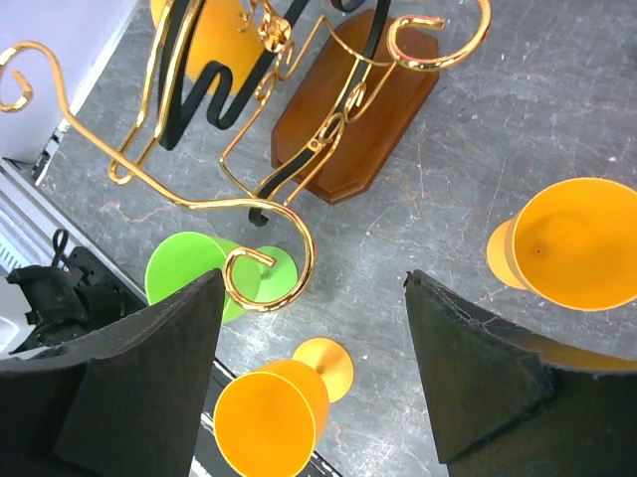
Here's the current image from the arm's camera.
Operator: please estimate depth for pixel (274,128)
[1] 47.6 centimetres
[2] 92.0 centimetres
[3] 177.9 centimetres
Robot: [1] 47.6 centimetres
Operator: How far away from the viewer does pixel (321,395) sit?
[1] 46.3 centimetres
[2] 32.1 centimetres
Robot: [2] 32.1 centimetres
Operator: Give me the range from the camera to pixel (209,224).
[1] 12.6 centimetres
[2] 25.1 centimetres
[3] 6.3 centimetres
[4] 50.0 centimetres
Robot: [4] 50.0 centimetres
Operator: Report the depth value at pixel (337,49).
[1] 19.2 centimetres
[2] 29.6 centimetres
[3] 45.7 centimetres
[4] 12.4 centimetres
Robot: [3] 45.7 centimetres
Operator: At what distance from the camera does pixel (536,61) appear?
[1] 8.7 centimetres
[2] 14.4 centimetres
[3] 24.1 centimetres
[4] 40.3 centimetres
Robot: [4] 40.3 centimetres
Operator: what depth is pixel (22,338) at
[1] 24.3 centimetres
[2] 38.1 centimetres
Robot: [2] 38.1 centimetres
